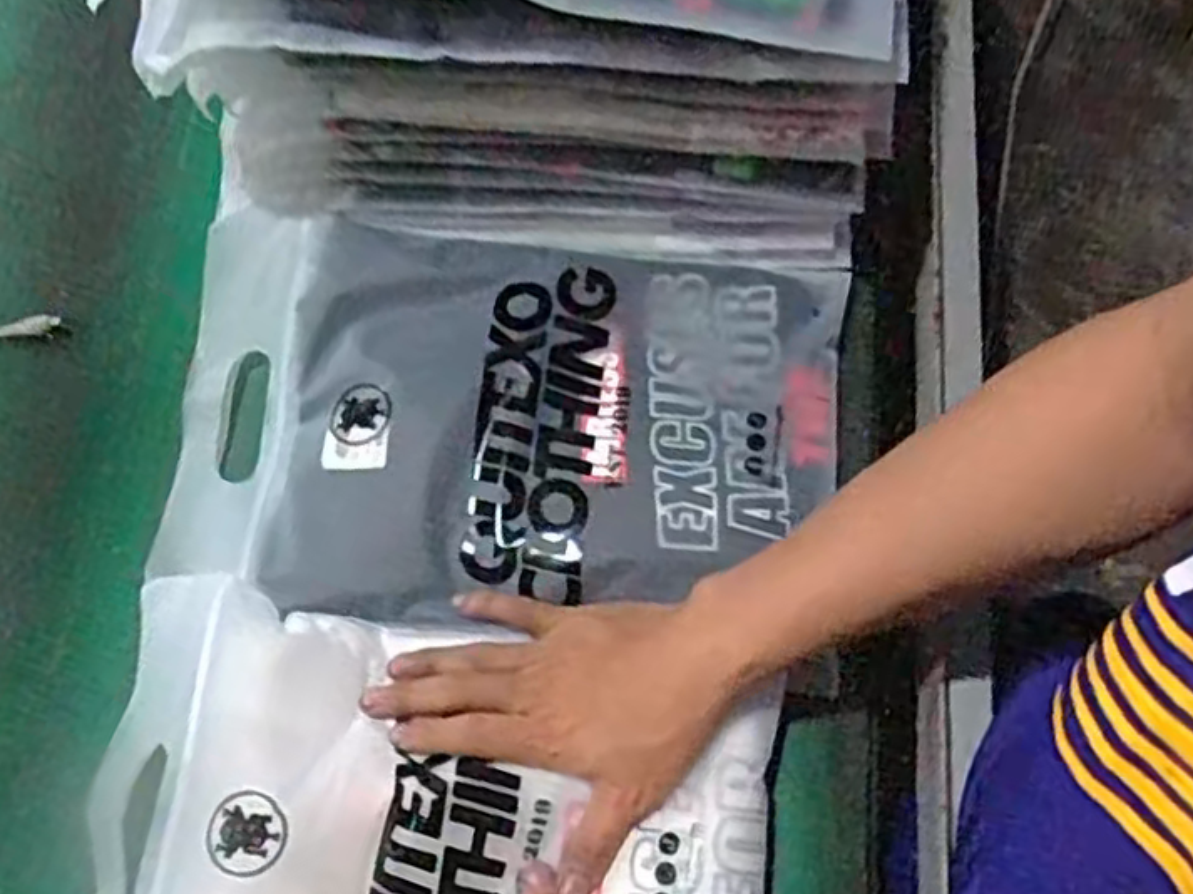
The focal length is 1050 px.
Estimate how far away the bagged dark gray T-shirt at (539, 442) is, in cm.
57.4
